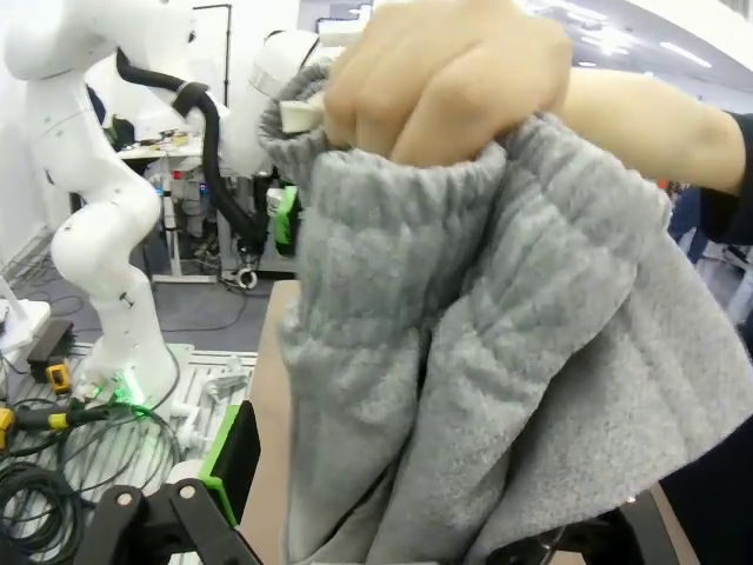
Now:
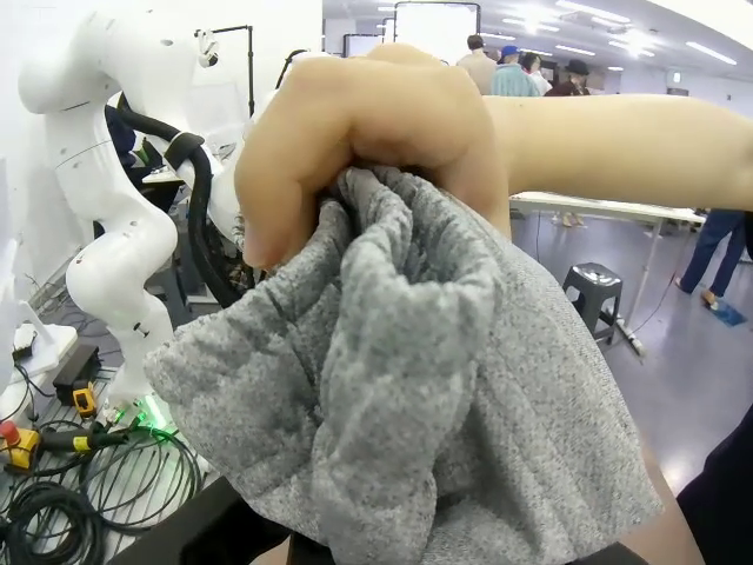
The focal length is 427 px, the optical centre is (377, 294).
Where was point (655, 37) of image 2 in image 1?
[630, 35]
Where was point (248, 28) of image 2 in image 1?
[228, 7]
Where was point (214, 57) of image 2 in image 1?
[192, 34]
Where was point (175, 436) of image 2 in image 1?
[155, 411]
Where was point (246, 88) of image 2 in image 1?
[222, 67]
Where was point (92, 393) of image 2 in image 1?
[67, 369]
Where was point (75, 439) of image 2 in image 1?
[51, 417]
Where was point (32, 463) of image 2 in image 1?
[7, 442]
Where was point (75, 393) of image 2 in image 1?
[51, 369]
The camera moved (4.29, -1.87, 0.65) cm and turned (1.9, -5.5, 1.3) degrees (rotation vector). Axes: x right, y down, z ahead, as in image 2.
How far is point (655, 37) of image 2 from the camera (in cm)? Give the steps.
Match in image 1: (630, 35)
Lens distortion: too large to triangulate
Depth ≈ 390.6 cm
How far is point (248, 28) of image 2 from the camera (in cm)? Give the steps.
Match in image 1: (228, 7)
Lens distortion: too large to triangulate
Depth ≈ 202.7 cm
